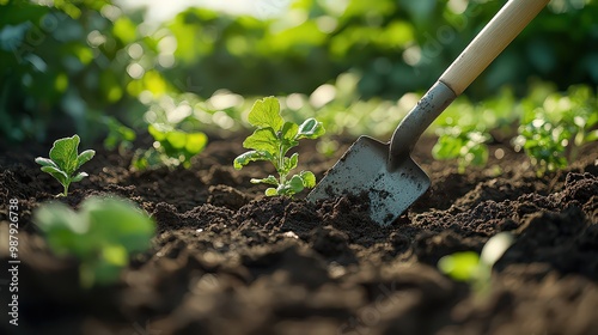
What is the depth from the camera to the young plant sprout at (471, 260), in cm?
126.6
